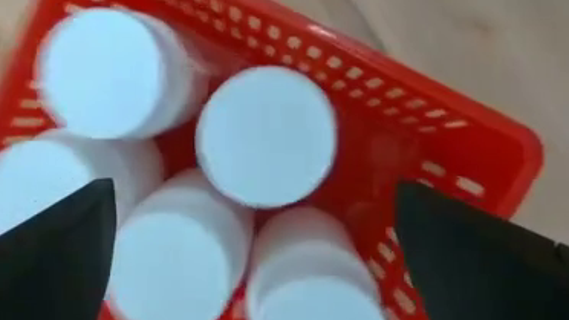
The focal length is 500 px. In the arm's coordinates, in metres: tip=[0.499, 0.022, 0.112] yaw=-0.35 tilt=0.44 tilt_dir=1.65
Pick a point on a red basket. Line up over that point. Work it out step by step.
Red basket: pixel (419, 133)
Going straight down, the gripper lands at: (266, 192)
Gap right in the picture ~ 0.051 m
Gap up in the picture ~ 0.015 m
Picture right, in the arm's axes = (cos(yaw), sin(yaw)) = (cos(-0.35), sin(-0.35)) = (0.939, -0.343)
Picture up, in the arm's axes = (-sin(yaw), cos(yaw)) = (0.343, 0.939)
Move = gap right * picture right + gap up * picture up = 0.051 * (0.939, -0.343) + 0.015 * (0.343, 0.939) = (0.053, -0.003) m
Target = tip + move = (0.499, 0.022) + (0.053, -0.003) = (0.552, 0.019) m
Length of the move = sqrt(0.053**2 + (-0.003)**2) = 0.053 m
Lined up before moving (within 0.02 m)? 0.053 >= 0.02, so no
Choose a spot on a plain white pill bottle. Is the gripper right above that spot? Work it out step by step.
Plain white pill bottle: pixel (185, 233)
Going straight down, the gripper lands at: (266, 192)
Gap right in the picture ~ -0.022 m
Gap up in the picture ~ -0.011 m
Picture right, in the arm's axes = (cos(yaw), sin(yaw)) = (cos(-0.35), sin(-0.35)) = (0.939, -0.343)
Picture up, in the arm's axes = (-sin(yaw), cos(yaw)) = (0.343, 0.939)
Move = gap right * picture right + gap up * picture up = -0.022 * (0.939, -0.343) + (-0.011) * (0.343, 0.939) = (-0.024, -0.003) m
Target = tip + move = (0.499, 0.022) + (-0.024, -0.003) = (0.475, 0.019) m
Length of the move = sqrt((-0.024)**2 + (-0.003)**2) = 0.024 m
Lined up (within 0.02 m)? 0.024 >= 0.02, so no
